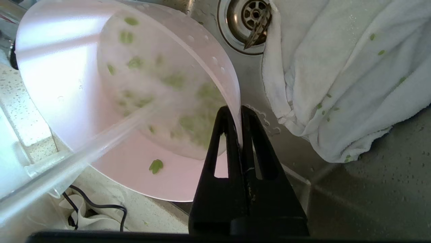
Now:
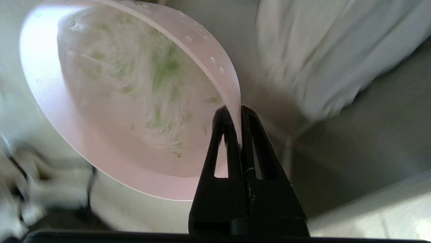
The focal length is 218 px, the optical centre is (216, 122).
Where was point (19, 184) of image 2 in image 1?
[73, 215]
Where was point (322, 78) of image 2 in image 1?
[334, 124]
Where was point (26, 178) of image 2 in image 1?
[77, 211]
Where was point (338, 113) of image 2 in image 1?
[356, 159]
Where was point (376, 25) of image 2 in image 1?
[382, 76]
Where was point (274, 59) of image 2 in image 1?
[283, 108]
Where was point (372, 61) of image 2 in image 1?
[384, 111]
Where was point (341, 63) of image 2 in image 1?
[352, 111]
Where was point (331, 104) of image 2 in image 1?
[347, 150]
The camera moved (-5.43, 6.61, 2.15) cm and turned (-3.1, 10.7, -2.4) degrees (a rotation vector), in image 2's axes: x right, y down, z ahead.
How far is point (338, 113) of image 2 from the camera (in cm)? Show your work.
Match in image 1: (356, 159)
Lens distortion: small
Corrected for the turn = (356, 159) rotated by (3.1, -10.7, 2.4) degrees = (302, 149)
Parallax in x = 302 - 338 = -36 px
Pixels from centre = 302 - 216 = 86 px
Depth = (focal length × move right - pixels from centre × move ahead) / parallax = (218 × (-5.43) - 86 × 2.15) / (-36) = (-1183.74 - 184.9) / (-36) = -1368.64 / (-36) = 38.0 cm
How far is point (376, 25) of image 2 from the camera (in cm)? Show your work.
Match in image 1: (382, 76)
Lens distortion: small
Corrected for the turn = (382, 76) rotated by (3.1, -10.7, 2.4) degrees = (328, 75)
Parallax in y = 75 - 25 = 50 px
Pixels from centre = 75 - 122 = -47 px
Depth = (focal length × move down - pixels from centre × move ahead) / parallax = (218 × 6.61 - (-47) × 2.15) / 50 = (1440.98 - (-101.05)) / 50 = 1542.03 / 50 = 30.8 cm
